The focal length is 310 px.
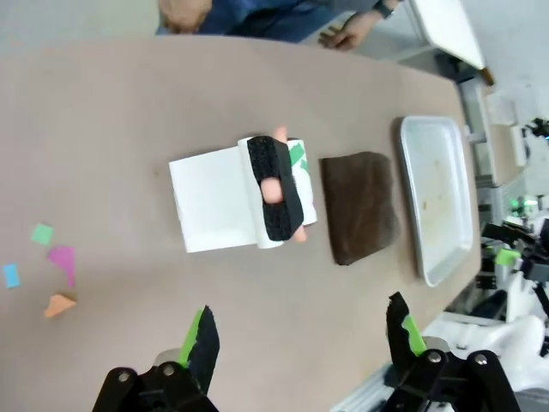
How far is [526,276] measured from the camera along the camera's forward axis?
1.076 ft

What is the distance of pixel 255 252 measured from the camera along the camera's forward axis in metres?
0.387

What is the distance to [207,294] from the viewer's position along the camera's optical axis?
0.348 metres

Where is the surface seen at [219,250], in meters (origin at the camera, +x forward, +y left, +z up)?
(0.359, 0.065, -0.046)

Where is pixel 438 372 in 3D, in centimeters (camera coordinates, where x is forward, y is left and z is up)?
(7.6, -5.0, -4.9)

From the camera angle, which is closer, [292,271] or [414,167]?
[292,271]

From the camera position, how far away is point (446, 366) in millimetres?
80

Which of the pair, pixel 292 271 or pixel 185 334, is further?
pixel 292 271

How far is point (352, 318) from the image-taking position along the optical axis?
481 mm

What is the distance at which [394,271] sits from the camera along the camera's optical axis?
1.799 ft

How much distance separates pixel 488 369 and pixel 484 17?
12.107ft

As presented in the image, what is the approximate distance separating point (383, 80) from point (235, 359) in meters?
0.567

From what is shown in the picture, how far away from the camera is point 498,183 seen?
5.025ft

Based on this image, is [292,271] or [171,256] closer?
[171,256]

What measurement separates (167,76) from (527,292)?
2735 mm

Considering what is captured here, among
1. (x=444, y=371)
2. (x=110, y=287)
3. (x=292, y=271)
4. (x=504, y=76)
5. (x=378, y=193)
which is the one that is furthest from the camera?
(x=504, y=76)

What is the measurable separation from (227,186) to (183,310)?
0.490 feet

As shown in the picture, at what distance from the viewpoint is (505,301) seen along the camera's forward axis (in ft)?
5.802

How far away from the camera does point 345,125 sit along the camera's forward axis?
490 millimetres

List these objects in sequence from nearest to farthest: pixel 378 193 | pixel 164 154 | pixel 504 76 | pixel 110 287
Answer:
pixel 110 287 < pixel 164 154 < pixel 378 193 < pixel 504 76

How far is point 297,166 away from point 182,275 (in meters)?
0.179

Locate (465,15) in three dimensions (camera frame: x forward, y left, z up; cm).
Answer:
(104.7, -88.9, 90.8)

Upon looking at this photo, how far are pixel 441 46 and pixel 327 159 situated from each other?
71.8 centimetres
